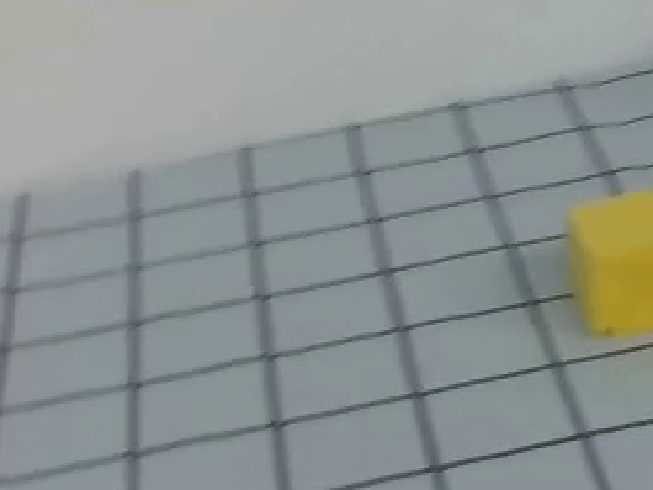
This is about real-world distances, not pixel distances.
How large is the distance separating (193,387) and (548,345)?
4.69 inches

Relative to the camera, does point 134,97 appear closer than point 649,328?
No

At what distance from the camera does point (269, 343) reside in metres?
0.519

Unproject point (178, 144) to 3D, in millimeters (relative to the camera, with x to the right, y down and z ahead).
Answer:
(-61, -41, 639)

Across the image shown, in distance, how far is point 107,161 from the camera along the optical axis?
638 mm

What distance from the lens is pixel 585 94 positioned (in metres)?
0.633

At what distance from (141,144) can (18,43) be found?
6.2 centimetres

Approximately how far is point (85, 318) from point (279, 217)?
0.087 meters

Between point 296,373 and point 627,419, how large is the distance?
11.5 cm

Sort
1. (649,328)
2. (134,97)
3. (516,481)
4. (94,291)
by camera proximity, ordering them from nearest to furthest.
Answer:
(516,481) → (649,328) → (94,291) → (134,97)

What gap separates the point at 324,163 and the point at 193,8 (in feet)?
0.258

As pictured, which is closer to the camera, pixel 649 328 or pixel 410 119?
pixel 649 328

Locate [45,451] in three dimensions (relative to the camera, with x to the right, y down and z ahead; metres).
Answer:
(-0.090, 0.067, 0.490)

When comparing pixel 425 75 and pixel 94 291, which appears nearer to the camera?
pixel 94 291

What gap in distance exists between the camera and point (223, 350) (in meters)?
0.520

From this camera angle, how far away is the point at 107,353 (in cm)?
53.1

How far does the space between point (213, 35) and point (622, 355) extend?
0.231 m

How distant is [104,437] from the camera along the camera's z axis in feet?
1.610

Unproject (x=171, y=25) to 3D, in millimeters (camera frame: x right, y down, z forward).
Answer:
(-60, -86, 613)

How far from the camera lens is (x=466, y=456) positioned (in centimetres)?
44.9

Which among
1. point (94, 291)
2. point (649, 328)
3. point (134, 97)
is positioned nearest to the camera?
point (649, 328)

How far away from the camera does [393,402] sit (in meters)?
0.479

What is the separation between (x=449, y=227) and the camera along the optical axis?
0.561 m
